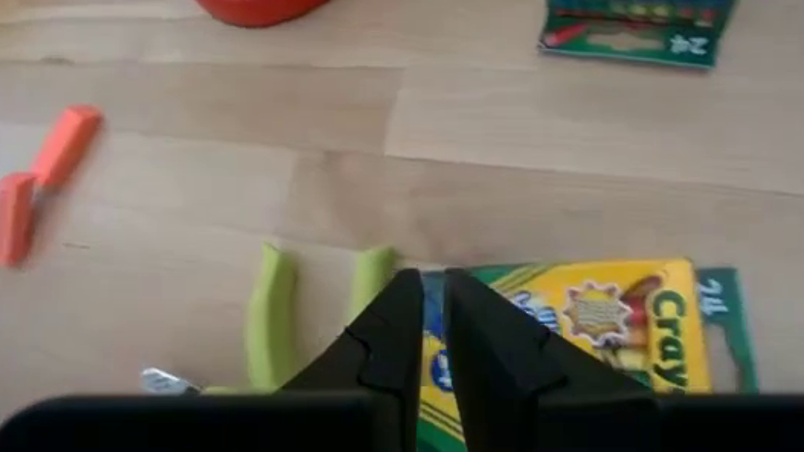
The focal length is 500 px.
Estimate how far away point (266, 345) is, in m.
0.225
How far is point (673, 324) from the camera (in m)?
0.161
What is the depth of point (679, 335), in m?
0.160
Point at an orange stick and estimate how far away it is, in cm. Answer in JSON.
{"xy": [75, 130], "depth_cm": 31.4}
